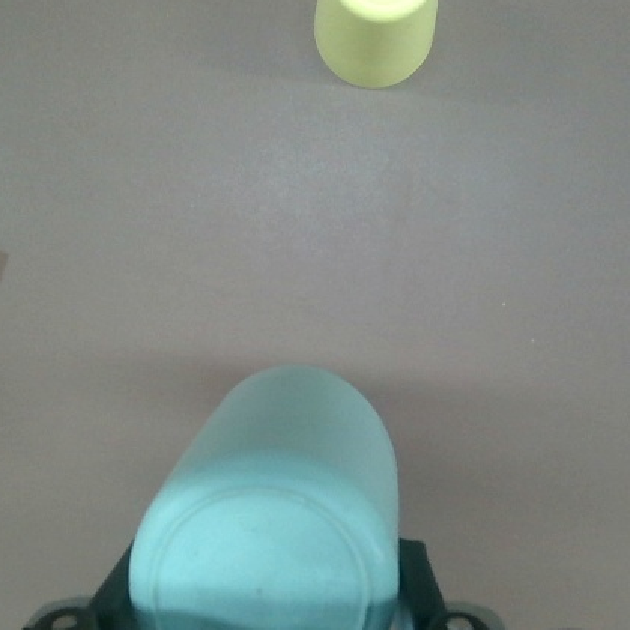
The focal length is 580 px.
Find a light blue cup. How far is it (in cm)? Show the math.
Pixel: (265, 555)
Endpoints: (136, 540), (397, 540)
Size in the image = 397 - 136 = 261 px
True size ≈ 5.3 cm
Depth = focal length × true size / size in the image = 580 × 5.3 / 261 = 11.8 cm
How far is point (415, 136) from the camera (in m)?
0.37
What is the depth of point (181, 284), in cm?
39.1
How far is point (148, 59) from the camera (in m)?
0.37
